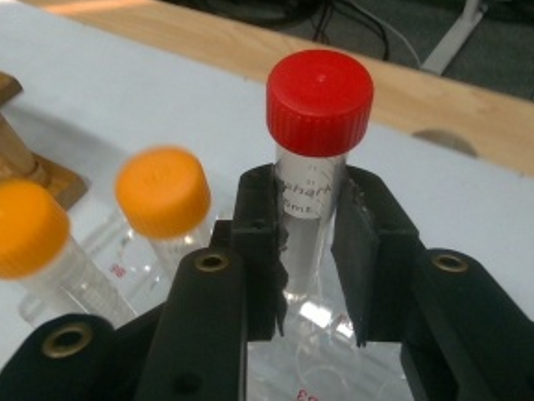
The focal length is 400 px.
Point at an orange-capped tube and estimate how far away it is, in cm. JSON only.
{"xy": [163, 193], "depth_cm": 8.9}
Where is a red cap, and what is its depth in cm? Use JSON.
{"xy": [320, 85], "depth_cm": 6.2}
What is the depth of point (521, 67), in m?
1.289
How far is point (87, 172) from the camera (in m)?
0.265
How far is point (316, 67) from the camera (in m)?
0.065
